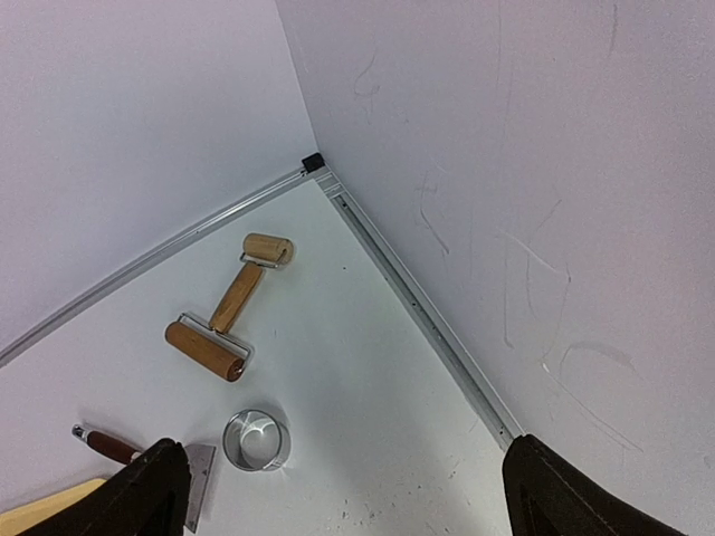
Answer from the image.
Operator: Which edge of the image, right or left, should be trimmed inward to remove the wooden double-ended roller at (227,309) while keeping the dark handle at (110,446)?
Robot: right
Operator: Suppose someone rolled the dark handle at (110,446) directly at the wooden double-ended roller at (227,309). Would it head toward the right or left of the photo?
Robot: right
